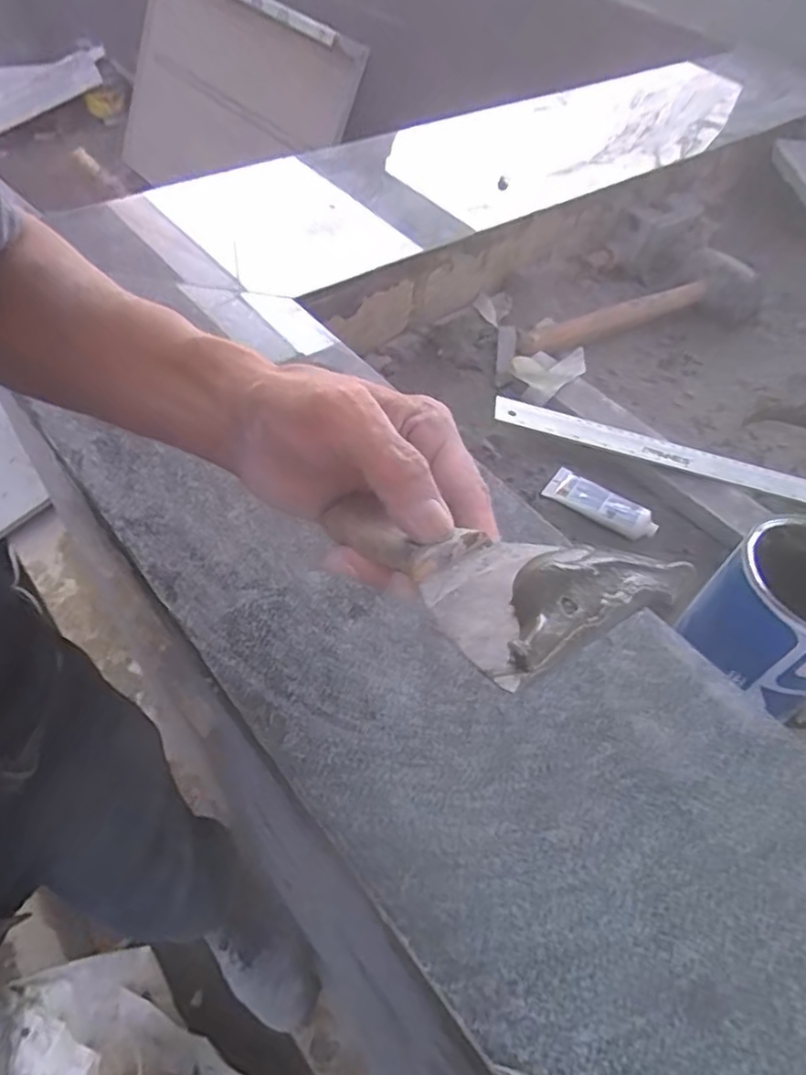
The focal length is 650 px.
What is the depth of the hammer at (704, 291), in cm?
73.1
